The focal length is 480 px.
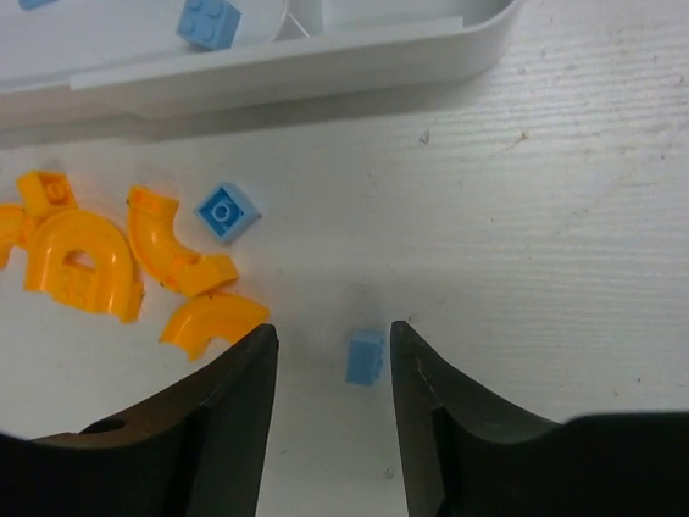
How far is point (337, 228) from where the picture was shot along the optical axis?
6.97 inches

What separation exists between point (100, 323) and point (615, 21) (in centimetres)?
22.0

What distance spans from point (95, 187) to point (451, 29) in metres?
0.15

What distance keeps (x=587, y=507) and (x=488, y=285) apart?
142 millimetres

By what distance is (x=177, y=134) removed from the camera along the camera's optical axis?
0.19m

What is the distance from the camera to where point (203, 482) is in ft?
0.23

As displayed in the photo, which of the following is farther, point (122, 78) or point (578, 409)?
point (578, 409)

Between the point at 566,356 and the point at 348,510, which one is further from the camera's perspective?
the point at 348,510

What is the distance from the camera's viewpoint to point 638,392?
16.1cm

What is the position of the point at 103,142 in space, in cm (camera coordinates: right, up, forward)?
(-9.7, 4.7, 19.4)

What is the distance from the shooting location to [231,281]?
7.23 inches

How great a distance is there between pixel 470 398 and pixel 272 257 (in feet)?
0.37

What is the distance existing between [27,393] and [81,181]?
0.323 feet

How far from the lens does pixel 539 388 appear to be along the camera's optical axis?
0.17 meters

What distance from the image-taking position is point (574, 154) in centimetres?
15.9

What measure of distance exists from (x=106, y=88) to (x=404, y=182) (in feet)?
0.33

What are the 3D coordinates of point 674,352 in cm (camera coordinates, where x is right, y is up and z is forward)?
(11.0, -3.2, 15.7)

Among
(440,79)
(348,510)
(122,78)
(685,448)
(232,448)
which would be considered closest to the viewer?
(685,448)

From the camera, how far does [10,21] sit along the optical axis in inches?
7.62

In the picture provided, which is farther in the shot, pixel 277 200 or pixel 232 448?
pixel 277 200

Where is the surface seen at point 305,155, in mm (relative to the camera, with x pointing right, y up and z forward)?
(-14, 38, 177)

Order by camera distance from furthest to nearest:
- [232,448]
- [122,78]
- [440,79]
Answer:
[440,79] → [122,78] → [232,448]

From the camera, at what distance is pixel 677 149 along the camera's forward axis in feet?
0.50
